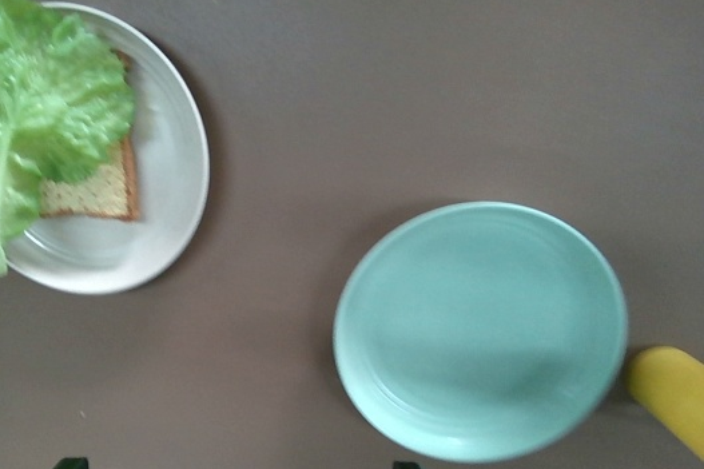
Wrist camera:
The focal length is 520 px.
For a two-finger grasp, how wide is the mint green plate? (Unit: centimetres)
20.1 cm
